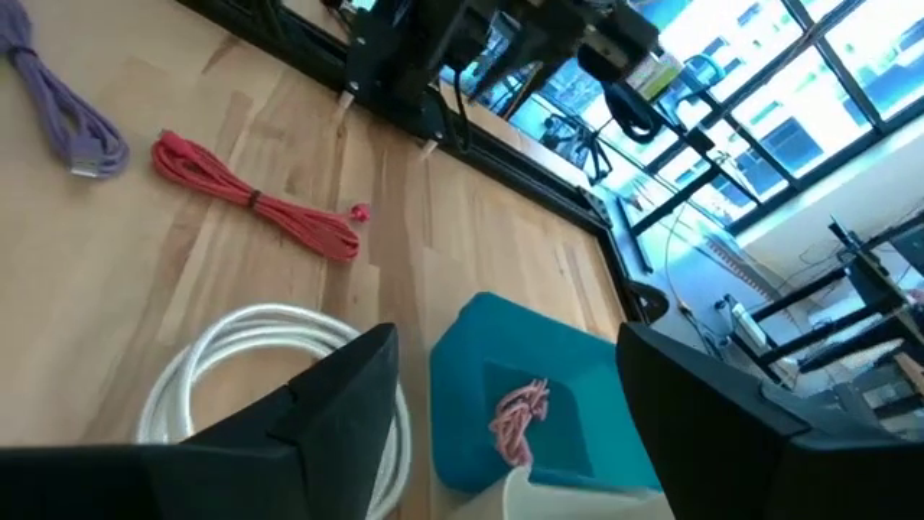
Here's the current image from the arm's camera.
Moving straight along its axis, the tool tip reaches the level of the teal bin at pixel 506,347 after 9.7 inches.
In gripper coordinates, the vertical delta from the gripper's pointing axis to the teal bin at pixel 506,347 is 5.9 inches down.
